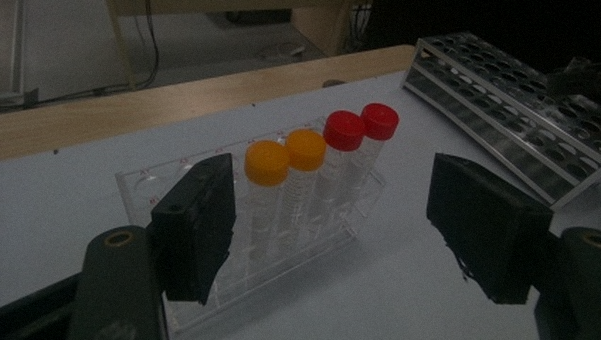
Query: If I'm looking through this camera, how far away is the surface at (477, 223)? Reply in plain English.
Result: In camera coordinates, the surface at (477, 223) has a depth of 8.0 centimetres.
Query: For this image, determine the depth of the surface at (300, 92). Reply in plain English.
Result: From the lens, the surface at (300, 92) is about 44.0 centimetres away.
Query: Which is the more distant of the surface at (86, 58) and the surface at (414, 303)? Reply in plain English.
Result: Ranking the surface at (86, 58) and the surface at (414, 303) by depth, the farther comes out as the surface at (86, 58).
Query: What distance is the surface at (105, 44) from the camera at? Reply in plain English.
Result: The estimated depth of the surface at (105, 44) from the camera is 170.8 centimetres.
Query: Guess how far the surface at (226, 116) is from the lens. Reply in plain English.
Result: In camera coordinates, the surface at (226, 116) has a depth of 34.7 centimetres.
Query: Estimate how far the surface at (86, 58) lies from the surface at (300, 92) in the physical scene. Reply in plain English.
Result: The segment joining the surface at (300, 92) and the surface at (86, 58) has a length of 166.9 centimetres.
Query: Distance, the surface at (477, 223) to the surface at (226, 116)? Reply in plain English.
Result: The Euclidean distance from the surface at (477, 223) to the surface at (226, 116) measures 30.6 centimetres.
